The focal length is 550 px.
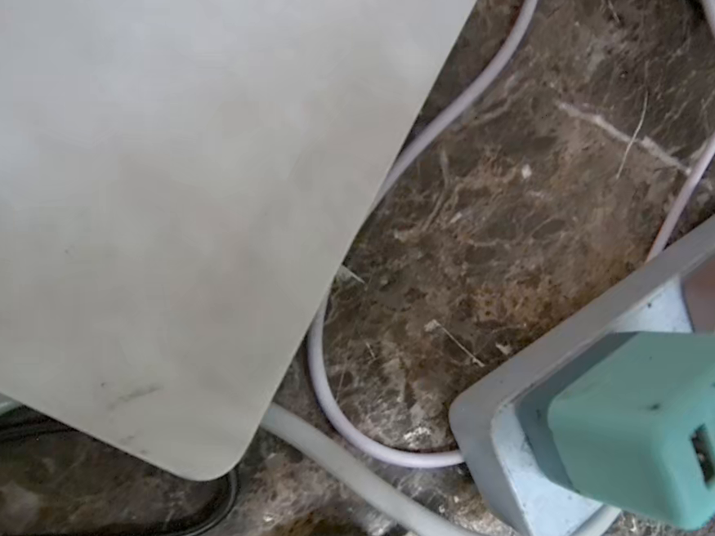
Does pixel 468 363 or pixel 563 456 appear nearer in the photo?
pixel 563 456

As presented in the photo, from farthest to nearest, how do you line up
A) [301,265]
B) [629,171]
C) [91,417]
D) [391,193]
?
[629,171], [391,193], [301,265], [91,417]

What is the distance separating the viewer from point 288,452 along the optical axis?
0.151 m

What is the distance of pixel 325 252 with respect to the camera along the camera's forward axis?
0.145 m

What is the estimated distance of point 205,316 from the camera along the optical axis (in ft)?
0.435

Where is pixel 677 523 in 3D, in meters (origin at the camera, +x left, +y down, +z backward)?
(-0.064, 0.048, -0.098)

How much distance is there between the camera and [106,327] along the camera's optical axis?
0.126 metres

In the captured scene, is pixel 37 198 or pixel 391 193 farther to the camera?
pixel 391 193

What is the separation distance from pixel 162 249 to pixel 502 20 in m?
0.132

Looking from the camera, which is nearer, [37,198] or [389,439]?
[37,198]

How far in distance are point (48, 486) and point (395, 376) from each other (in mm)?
91

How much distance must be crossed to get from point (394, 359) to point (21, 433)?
0.308 feet

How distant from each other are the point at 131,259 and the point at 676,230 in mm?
191

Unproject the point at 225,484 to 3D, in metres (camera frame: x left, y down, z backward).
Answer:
(0.035, 0.055, -0.145)

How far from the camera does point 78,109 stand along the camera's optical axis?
0.132m

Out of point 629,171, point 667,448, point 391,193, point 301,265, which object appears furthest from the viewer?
point 629,171

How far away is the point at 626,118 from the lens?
20.4 cm

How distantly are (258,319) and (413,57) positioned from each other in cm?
8.1

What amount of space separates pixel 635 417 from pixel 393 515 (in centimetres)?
6.7

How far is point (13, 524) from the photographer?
5.15 inches

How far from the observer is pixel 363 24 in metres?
0.158

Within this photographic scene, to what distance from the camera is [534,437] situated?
0.136 metres

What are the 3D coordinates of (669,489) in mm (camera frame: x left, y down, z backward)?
(-62, 41, -97)
